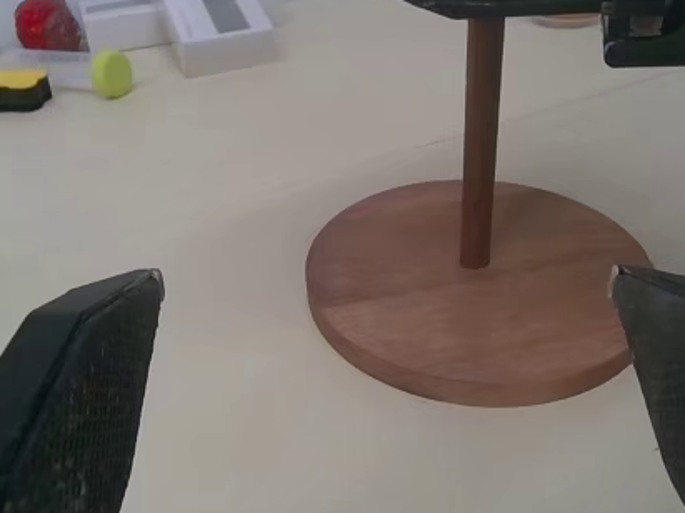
Q1. how far point column 655, row 104 from point column 37, row 380
In m, please. Number only.
A1. 0.462

Q2. I want to know how far point column 534, row 239 is from the camera. In m, please. Number only.
A2. 0.293

Q3. Tell me the distance between the camera and point column 170, row 57. In m, please. Number only.
A3. 0.585

Q4. How far does the camera sit from point column 274, row 315, in m? Number only.
A4. 0.276

Q5. At what distance from the camera does point column 37, row 380 appear, in m? Number only.
A5. 0.066

Q6. Estimate the distance that separates point column 170, row 57 and point column 34, row 89. In m, please. Number only.
A6. 0.137

Q7. Which one is closer up, point column 109, row 330 or point column 34, row 89?
A7. point column 109, row 330

Q8. What's the depth to point column 655, row 104, in m? Number only.
A8. 0.442

